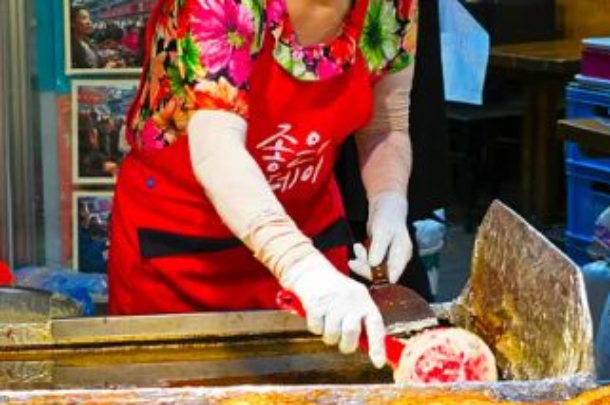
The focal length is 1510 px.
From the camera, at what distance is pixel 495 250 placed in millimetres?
3217

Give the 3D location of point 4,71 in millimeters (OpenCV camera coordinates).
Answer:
(-979, -428, 4884)

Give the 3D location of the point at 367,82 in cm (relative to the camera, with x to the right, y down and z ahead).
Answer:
(14, -27, 345)

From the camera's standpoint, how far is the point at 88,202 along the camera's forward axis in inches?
200

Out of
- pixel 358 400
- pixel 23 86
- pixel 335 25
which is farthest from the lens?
pixel 23 86

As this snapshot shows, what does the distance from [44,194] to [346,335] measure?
2606 mm

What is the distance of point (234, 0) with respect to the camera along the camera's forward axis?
3.11 m

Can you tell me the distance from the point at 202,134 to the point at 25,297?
1.08m

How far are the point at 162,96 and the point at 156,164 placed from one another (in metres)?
0.18

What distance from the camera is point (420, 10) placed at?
3938mm

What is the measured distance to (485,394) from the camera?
2.61 meters

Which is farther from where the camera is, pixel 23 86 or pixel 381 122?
pixel 23 86

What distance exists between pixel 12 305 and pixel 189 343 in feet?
2.97

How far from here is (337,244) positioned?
143 inches

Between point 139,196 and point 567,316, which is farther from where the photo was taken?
point 139,196

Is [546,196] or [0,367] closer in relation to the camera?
[0,367]

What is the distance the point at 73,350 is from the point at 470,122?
20.0 ft

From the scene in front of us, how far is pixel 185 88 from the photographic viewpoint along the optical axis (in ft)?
10.2

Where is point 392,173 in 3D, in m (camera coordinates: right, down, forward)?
(0.20, -0.07, 3.55)

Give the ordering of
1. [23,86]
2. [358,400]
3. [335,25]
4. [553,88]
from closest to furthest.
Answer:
[358,400], [335,25], [23,86], [553,88]

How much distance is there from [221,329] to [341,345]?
45 centimetres

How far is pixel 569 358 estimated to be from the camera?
2757 mm

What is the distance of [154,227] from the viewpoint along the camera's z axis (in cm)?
350
